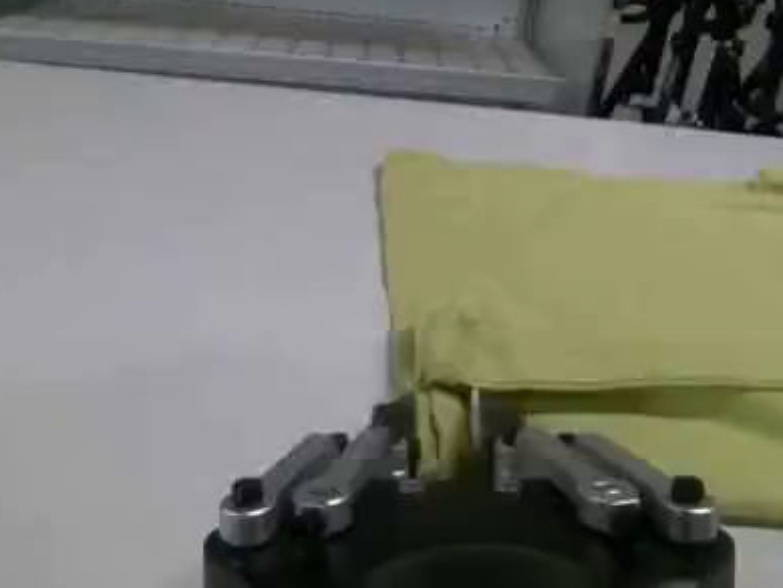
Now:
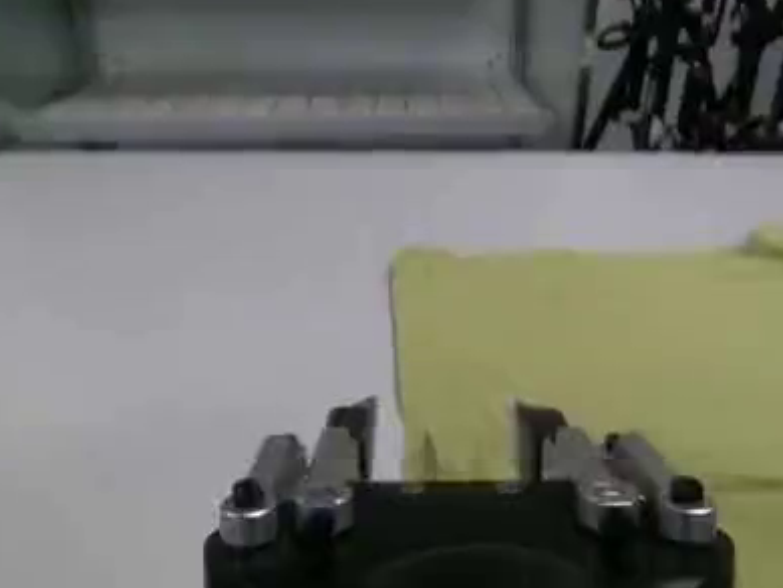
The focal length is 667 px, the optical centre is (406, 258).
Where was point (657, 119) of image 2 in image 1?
[674, 104]
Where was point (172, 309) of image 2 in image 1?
[64, 260]
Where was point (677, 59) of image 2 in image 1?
[704, 38]
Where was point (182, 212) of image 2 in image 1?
[111, 138]
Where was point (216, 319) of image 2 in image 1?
[124, 279]
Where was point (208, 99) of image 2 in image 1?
[179, 30]
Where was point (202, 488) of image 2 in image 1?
[33, 564]
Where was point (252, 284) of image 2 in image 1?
[185, 237]
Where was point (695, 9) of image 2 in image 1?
out of view
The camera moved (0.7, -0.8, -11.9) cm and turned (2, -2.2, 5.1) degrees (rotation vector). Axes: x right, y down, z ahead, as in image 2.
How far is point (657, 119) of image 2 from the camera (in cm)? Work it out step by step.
Match in image 1: (674, 104)
Lens distortion: small
Without the rotation = (674, 104) rotated by (-2, 2.2, -5.1) degrees = (688, 102)
Disparity in x = 688 − 657 = 31 px
Pixels from centre = 688 − 406 = 282 px
Depth = (focal length × move right − pixels from centre × move ahead) ÷ disparity = (667 × 0.7 − 282 × (-11.9)) ÷ 31 = (466.9 − (-3355.8)) ÷ 31 = 3822.7 ÷ 31 = 123.3 cm
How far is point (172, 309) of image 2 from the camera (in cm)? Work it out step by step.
Match in image 1: (64, 260)
Lens distortion: small
Without the rotation = (64, 260) rotated by (-2, 2.2, -5.1) degrees = (98, 312)
Disparity in x = 98 − 172 = -74 px
Pixels from centre = 98 − 406 = -308 px
Depth = (focal length × move right − pixels from centre × move ahead) ÷ disparity = (667 × 0.7 − (-308) × (-11.9)) ÷ (-74) = (466.9 − 3665.2) ÷ (-74) = -3198.3 ÷ (-74) = 43.2 cm
